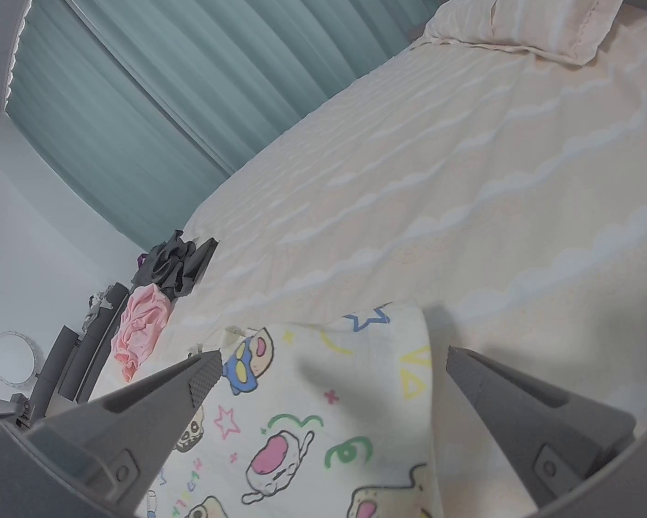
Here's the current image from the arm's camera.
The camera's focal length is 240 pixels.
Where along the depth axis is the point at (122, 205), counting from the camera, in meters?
1.822 m

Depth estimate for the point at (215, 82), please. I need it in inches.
44.2 in

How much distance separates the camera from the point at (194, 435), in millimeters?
150 mm

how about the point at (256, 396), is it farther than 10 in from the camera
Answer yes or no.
no

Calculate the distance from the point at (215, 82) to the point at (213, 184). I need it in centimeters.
73.9 cm

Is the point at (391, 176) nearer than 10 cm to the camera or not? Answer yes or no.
no

